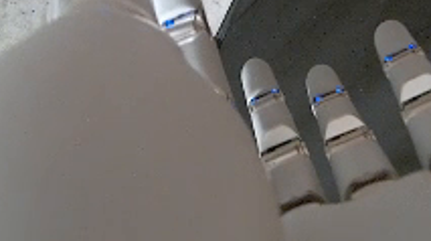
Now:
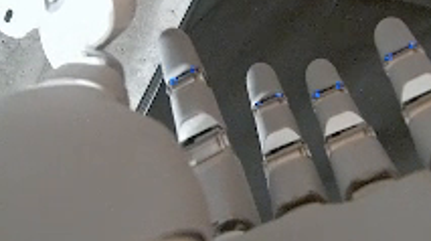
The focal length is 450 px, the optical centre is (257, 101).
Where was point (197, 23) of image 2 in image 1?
[242, 13]
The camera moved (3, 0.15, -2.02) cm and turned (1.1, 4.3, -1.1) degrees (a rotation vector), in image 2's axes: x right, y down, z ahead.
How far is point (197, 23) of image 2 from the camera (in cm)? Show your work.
In image 1: (242, 13)
Lens distortion: small, but non-square pixels can throw off triangulation
Estimated depth ≈ 87.0 cm
